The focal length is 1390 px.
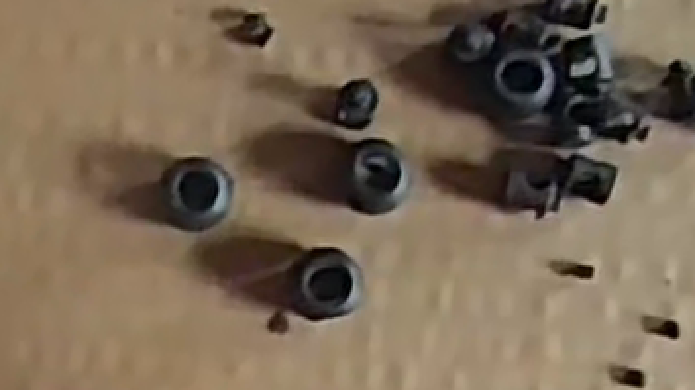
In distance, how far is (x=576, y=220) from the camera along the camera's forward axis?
0.302 metres

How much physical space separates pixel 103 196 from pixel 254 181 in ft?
0.107

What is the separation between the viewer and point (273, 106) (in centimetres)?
30.1

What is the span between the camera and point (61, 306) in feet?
0.957

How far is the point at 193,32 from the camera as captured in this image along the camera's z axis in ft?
0.994

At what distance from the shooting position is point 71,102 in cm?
29.9

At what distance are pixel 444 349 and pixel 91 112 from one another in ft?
0.297

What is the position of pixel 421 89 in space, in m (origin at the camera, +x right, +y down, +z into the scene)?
(0.015, -0.022, 0.301)

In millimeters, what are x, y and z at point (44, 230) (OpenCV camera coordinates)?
(-65, 8, 295)

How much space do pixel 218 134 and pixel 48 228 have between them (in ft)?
0.138

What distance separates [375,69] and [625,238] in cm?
6.3

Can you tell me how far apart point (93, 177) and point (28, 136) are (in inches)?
0.67

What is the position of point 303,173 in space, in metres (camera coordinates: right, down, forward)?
(-0.009, -0.005, 0.298)

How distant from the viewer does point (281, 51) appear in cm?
30.3

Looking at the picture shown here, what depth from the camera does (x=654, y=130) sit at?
305mm

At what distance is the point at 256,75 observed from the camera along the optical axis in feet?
0.990

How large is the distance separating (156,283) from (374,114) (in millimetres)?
59

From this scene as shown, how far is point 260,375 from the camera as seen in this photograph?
29.2 centimetres
